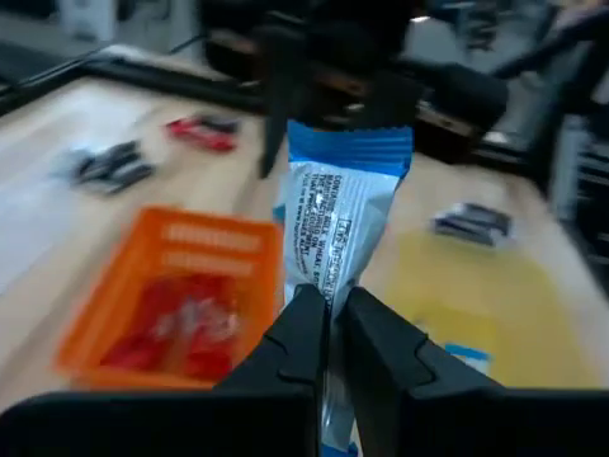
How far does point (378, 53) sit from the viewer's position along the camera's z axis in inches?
9.17

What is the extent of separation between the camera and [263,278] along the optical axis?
326 mm

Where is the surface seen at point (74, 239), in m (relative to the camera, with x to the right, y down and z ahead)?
(-0.203, 0.010, 0.357)

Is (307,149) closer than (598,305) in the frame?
Yes

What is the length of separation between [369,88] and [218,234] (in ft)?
0.551

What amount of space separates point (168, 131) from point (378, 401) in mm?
539

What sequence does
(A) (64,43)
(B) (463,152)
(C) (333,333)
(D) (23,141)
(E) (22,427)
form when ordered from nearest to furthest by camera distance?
(E) (22,427)
(C) (333,333)
(B) (463,152)
(D) (23,141)
(A) (64,43)

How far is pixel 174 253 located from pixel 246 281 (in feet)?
0.211

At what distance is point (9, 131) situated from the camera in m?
0.477

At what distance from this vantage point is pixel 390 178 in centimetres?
10.4

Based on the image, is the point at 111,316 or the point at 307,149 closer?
the point at 307,149

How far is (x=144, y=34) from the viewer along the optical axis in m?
3.722

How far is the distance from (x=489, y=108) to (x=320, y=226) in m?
0.166

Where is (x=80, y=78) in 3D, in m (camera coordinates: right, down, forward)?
(-0.351, -0.236, 0.636)

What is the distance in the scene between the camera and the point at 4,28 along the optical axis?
346.2 centimetres

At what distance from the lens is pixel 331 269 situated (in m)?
0.101

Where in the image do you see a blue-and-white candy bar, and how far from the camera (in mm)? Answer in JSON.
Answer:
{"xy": [339, 208], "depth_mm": 103}

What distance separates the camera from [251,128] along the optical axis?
0.604 m
